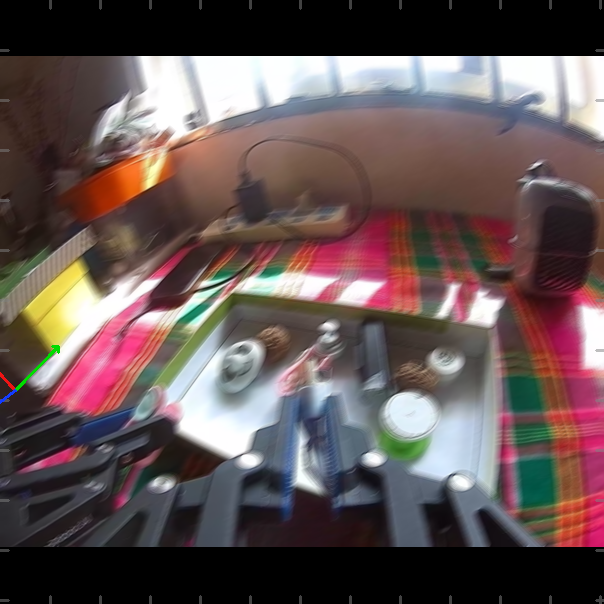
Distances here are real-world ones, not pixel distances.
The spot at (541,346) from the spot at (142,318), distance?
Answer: 18.2 inches
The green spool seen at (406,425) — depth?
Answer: 5.5 inches
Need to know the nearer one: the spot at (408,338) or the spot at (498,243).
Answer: the spot at (408,338)
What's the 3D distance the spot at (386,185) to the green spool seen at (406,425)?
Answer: 17.2 inches
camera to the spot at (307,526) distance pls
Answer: 5.1 inches
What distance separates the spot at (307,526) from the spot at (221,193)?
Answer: 23.5 inches
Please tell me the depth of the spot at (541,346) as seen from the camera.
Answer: 7.6 inches
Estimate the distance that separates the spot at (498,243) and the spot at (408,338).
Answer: 10.8 inches
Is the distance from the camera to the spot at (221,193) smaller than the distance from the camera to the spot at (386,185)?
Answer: nope
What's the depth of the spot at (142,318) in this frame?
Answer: 13.5 inches
